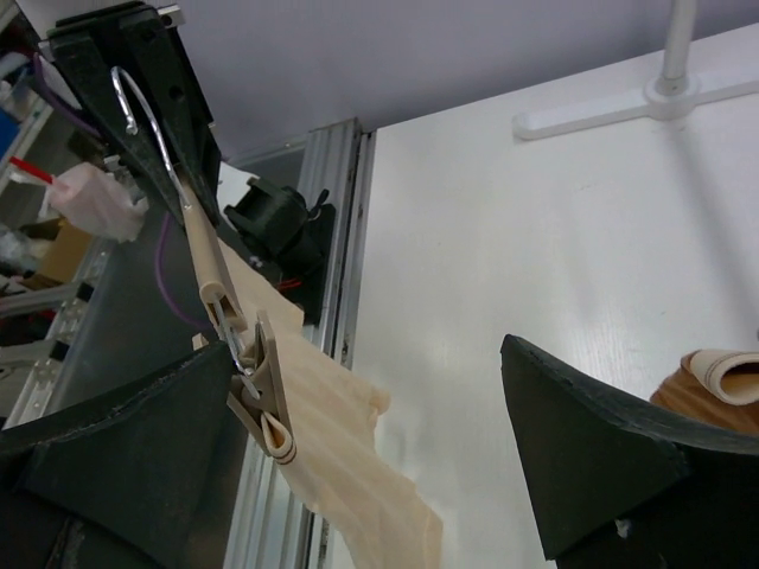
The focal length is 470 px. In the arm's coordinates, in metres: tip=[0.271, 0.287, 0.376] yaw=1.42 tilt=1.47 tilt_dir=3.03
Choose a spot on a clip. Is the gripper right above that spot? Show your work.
Clip: pixel (255, 397)
Spot straight below the gripper: (509, 509)
Error right in the image ≈ -0.044 m
Error up in the image ≈ -0.008 m, after correcting for the viewing angle (in raw pixels, the point is above the landing spot)
Image right, in the arm's axes = (cos(yaw), sin(yaw)) = (cos(1.42), sin(1.42)) = (0.150, 0.989)
Image up, in the arm's axes = (-sin(yaw), cos(yaw)) = (-0.989, 0.150)
Move = error right × image right + error up × image up = -0.044 × (0.150, 0.989) + (-0.008) × (-0.989, 0.150) = (0.001, -0.045) m
New position = tip + move = (0.271, 0.287) + (0.001, -0.045) = (0.272, 0.242) m
Distance to move = √(0.001² + (-0.045)²) = 0.045 m
Lined up (within 0.02 m)? 0.045 ≥ 0.02, so no
